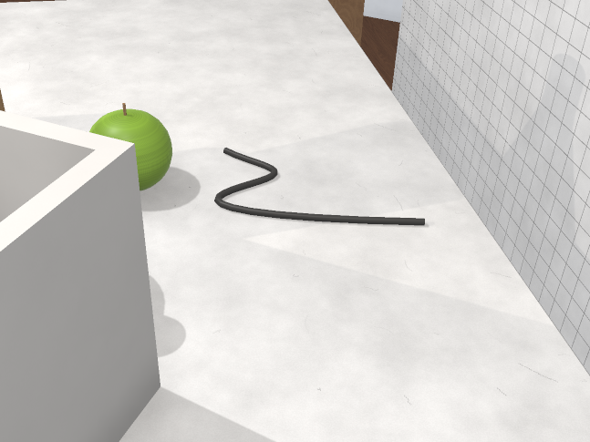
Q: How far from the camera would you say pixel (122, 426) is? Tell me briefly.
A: Roughly 0.409m.
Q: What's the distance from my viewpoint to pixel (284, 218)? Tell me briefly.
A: Somewhere near 0.596m.
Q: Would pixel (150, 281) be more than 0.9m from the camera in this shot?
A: no
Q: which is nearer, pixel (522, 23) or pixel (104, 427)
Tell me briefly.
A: Pixel (104, 427) sits closer.
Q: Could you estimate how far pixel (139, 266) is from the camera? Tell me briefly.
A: Depth: 0.382m.
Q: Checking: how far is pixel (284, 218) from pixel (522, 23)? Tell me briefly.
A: Straight line: 0.375m.
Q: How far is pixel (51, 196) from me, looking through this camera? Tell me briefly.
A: Looks like 0.307m.
